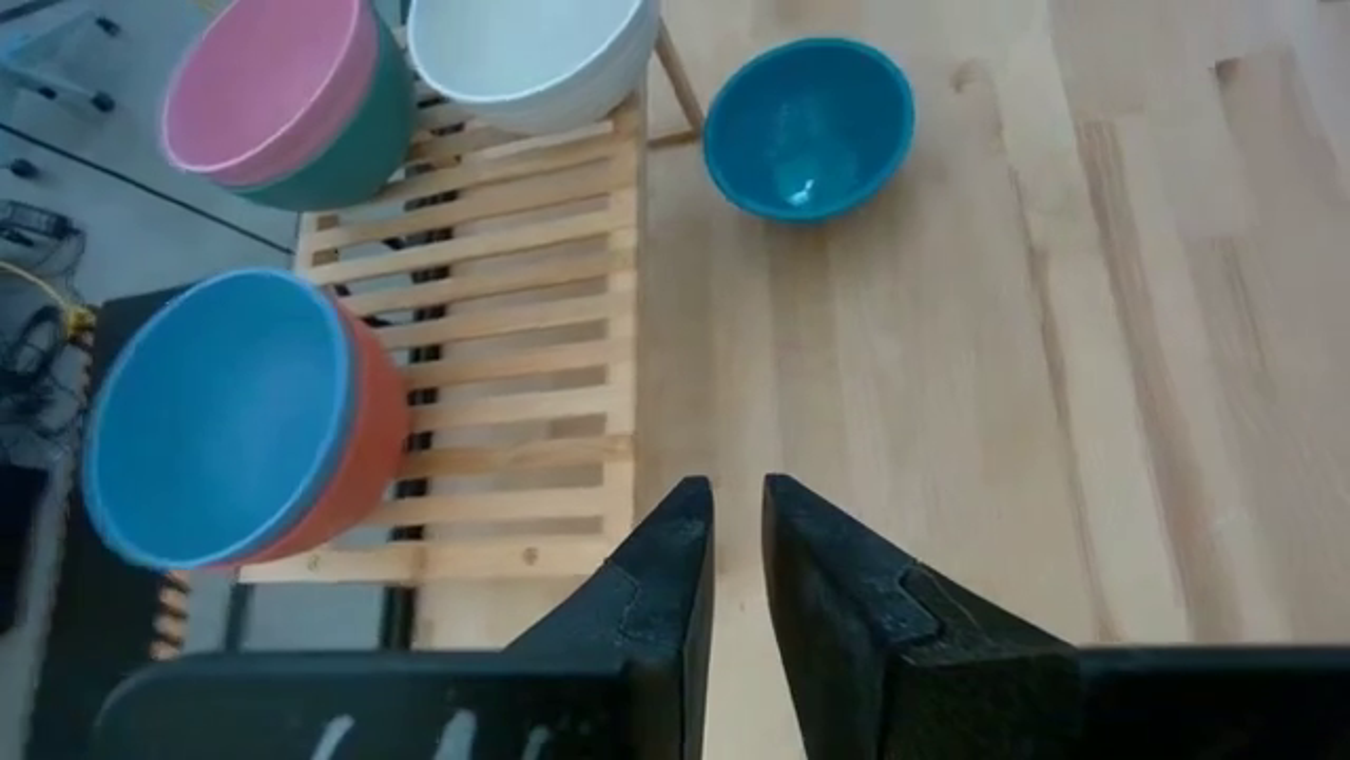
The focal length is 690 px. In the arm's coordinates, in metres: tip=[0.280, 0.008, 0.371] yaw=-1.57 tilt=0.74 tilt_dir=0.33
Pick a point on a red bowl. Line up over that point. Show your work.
Red bowl: pixel (363, 452)
Where the gripper would land: (862, 600)
Error right in the picture ≈ -0.218 m
Error up in the picture ≈ 0.062 m
Picture right, in the arm's axes = (cos(yaw), sin(yaw)) = (cos(-1.57), sin(-1.57)) = (0.001, -1.000)
Picture up, in the arm's axes = (-sin(yaw), cos(yaw)) = (1.000, 0.001)
Move = error right × picture right + error up × picture up = -0.218 × (0.001, -1.000) + 0.062 × (1.000, 0.001) = (0.062, 0.218) m
Goal = tip + move = (0.280, 0.008) + (0.062, 0.218) = (0.342, 0.226) m
Distance to move = √(0.062² + 0.218²) = 0.227 m
Already lined up (within 0.02 m)? 0.227 ≥ 0.02, so no
